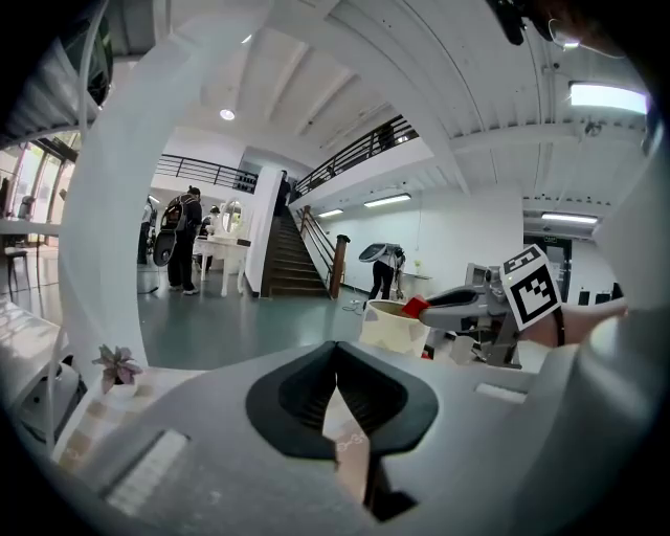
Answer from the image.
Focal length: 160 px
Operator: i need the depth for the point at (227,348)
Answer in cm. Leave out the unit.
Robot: 106
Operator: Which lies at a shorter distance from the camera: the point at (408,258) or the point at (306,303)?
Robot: point at (306,303)
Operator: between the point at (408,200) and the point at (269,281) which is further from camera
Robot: point at (408,200)
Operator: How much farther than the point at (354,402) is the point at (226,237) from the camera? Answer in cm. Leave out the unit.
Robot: 219
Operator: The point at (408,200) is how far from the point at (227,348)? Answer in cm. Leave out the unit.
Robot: 405
